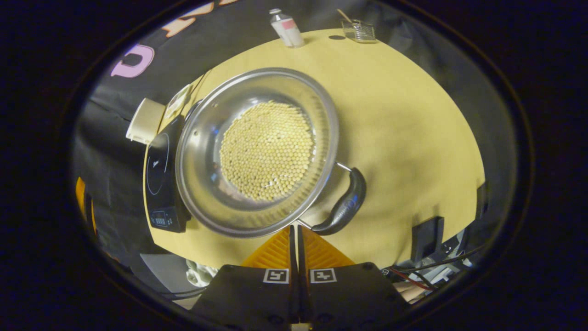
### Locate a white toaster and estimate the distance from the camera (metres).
I can't spot any white toaster.

### Give a pixel on the yellow table, and its distance along the optical axis in metres.
(404, 115), 0.18 m

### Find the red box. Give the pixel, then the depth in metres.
This photo doesn't show any red box.

